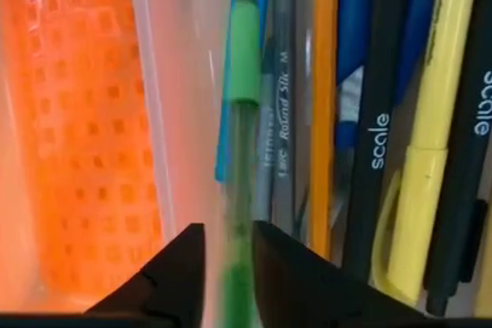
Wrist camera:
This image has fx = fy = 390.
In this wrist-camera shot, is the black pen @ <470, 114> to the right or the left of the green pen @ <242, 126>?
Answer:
Right
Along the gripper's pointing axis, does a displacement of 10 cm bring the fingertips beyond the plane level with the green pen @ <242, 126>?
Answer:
Yes
